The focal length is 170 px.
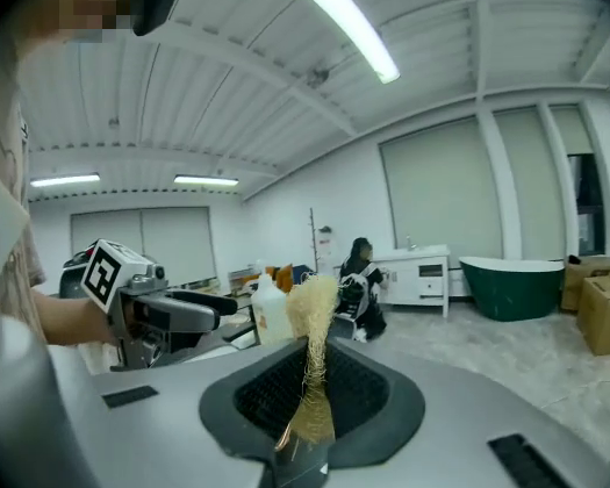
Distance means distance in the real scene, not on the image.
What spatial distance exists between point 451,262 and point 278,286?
3.004 meters

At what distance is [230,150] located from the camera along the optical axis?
9.297ft

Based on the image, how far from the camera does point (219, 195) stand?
4.903m

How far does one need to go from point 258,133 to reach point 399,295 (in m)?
3.200

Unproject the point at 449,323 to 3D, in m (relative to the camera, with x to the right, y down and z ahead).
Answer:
(1.608, 0.885, 1.490)

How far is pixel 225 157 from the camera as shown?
3006mm

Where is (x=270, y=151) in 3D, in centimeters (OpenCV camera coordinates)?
(-68.5, -178.5, 318.2)

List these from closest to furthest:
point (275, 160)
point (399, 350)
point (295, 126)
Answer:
point (399, 350), point (295, 126), point (275, 160)

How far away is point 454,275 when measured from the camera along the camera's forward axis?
6.284 feet

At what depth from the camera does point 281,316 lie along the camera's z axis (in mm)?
420

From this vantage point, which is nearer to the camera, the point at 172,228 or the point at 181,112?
the point at 181,112

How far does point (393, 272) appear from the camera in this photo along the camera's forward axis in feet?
6.805

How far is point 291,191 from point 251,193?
5.141ft

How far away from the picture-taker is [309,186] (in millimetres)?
3589

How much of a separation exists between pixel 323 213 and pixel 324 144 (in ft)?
4.283

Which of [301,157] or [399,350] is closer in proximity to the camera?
[399,350]

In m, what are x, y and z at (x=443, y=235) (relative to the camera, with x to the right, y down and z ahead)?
(2.004, -0.148, 2.125)

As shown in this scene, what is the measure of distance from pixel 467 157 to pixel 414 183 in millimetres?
892

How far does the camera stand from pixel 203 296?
23.7cm

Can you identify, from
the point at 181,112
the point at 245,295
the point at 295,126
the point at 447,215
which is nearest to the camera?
the point at 181,112

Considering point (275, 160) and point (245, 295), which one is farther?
point (245, 295)

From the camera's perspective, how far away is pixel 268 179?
4.265 metres

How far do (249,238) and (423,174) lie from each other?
4.740 m
